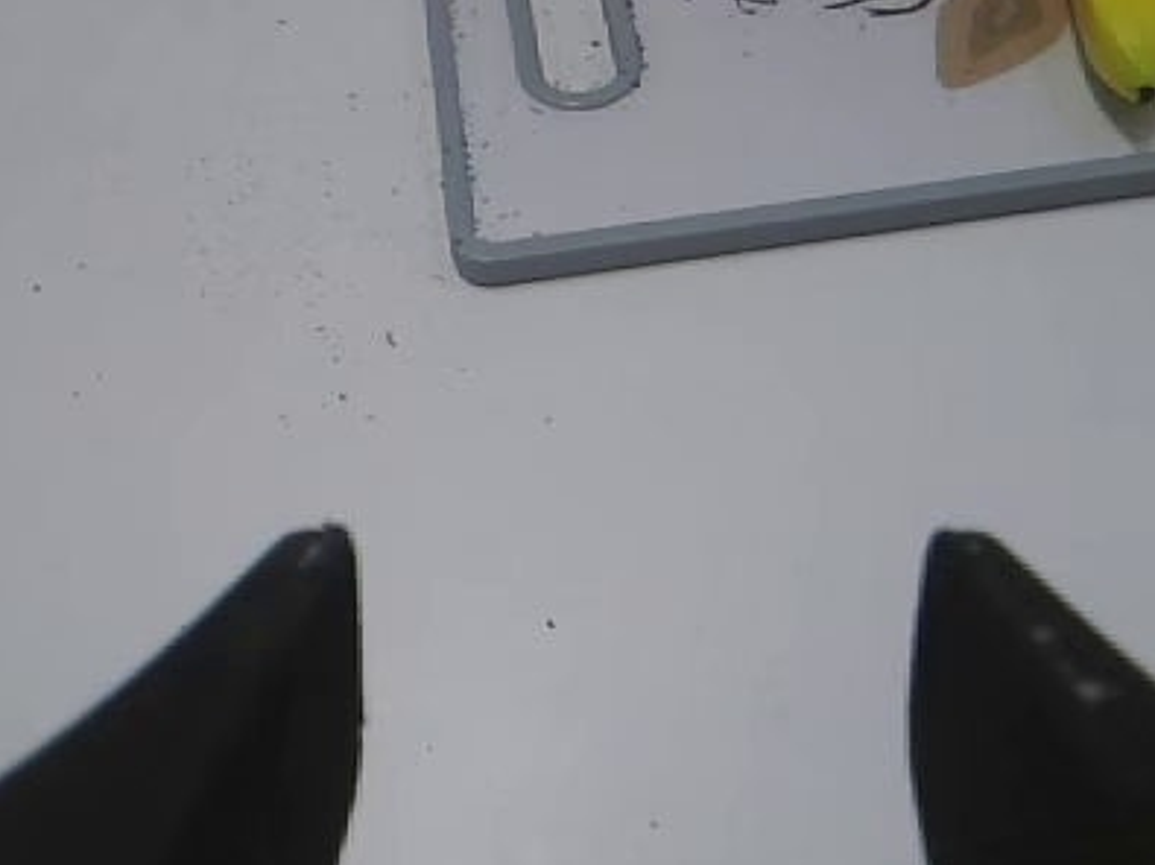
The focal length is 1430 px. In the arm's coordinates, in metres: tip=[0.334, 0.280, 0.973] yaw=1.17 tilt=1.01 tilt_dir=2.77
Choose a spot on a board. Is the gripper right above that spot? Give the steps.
Board: pixel (633, 214)
Spot straight below the gripper: below the picture
Offset right in the picture ≈ -0.006 m
Offset up in the picture ≈ 0.224 m
Picture right, in the arm's axes = (cos(yaw), sin(yaw)) = (cos(1.17), sin(1.17)) = (0.390, 0.921)
Picture up, in the arm's axes = (-sin(yaw), cos(yaw)) = (-0.921, 0.390)
Move = offset right × picture right + offset up × picture up = -0.006 × (0.390, 0.921) + 0.224 × (-0.921, 0.390) = (-0.209, 0.082) m
New position = tip + move = (0.334, 0.280) + (-0.209, 0.082) = (0.125, 0.362) m
Distance to move = √((-0.209)² + 0.082²) = 0.225 m
Lined up (within 0.02 m)? 0.225 ≥ 0.02, so no
